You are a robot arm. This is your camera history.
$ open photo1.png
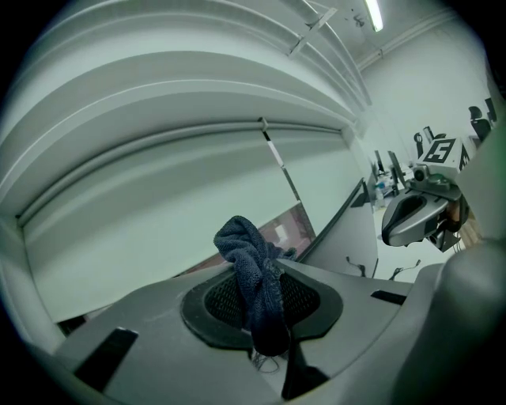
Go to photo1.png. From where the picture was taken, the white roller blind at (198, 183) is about 20.0 in away.
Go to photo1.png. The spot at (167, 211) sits 16.8 in from the camera.
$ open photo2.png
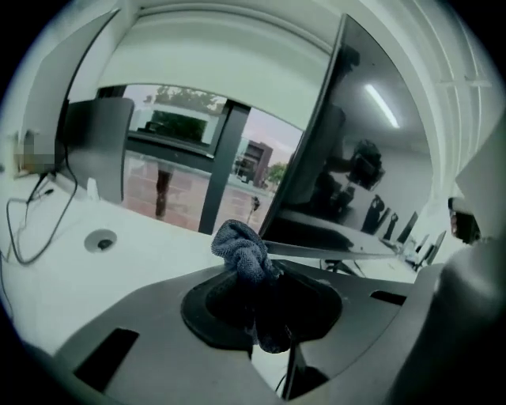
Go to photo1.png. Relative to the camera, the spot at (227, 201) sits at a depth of 21.8 in.
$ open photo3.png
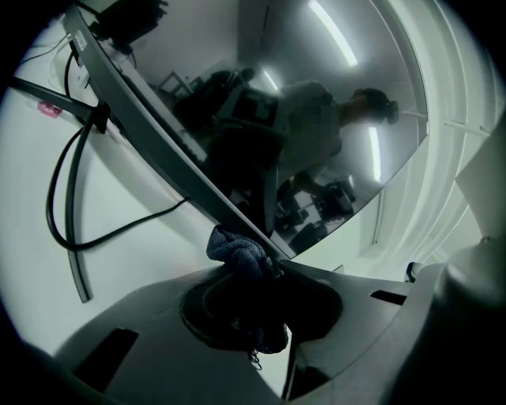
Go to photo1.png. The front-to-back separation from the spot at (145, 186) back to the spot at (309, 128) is 26.2 in.
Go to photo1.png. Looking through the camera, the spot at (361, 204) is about 11.1 in away.
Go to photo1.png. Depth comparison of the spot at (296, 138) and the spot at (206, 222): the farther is the spot at (296, 138).
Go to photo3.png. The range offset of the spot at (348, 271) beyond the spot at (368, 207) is 17.7 in.
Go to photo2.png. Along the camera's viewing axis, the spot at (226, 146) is 19.1 in out.
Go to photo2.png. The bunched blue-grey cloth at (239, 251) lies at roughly 3.8 in from the camera.
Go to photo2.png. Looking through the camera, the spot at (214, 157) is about 19.8 in away.
